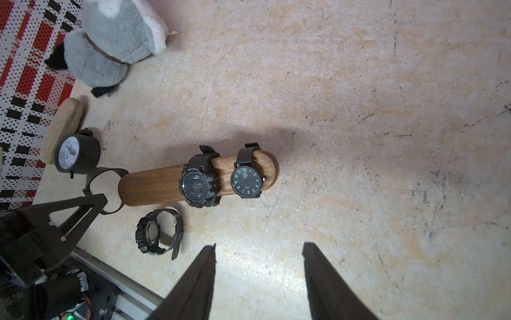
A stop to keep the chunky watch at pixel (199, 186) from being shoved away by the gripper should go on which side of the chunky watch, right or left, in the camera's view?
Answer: left
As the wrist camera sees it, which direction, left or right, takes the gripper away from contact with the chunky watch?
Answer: right
